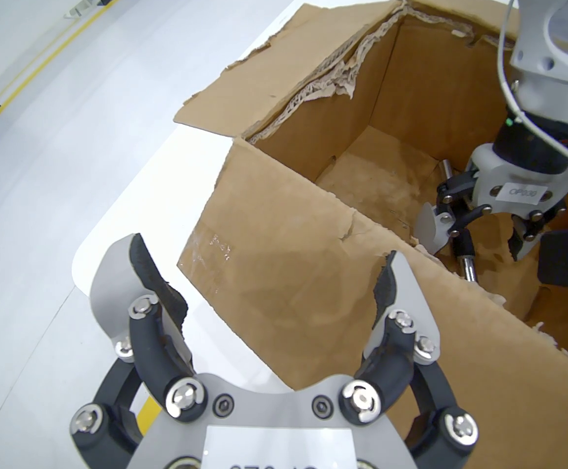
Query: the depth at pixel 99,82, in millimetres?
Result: 1517 millimetres.
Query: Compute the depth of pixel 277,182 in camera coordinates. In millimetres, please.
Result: 155 millimetres.
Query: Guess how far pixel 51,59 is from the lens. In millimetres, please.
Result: 1745 millimetres.
